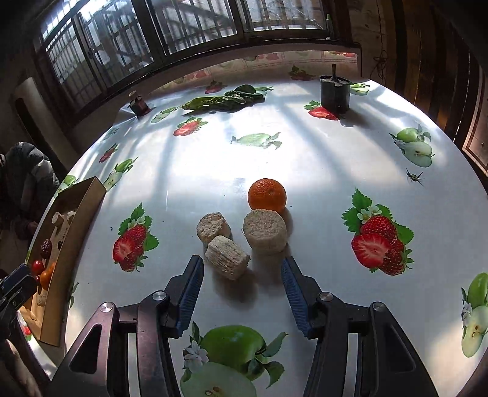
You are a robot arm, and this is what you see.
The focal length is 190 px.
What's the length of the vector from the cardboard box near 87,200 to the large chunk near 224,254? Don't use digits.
twenty-seven centimetres

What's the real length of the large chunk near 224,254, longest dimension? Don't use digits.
three centimetres

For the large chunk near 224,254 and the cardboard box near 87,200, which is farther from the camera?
the cardboard box

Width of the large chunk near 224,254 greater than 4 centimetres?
no

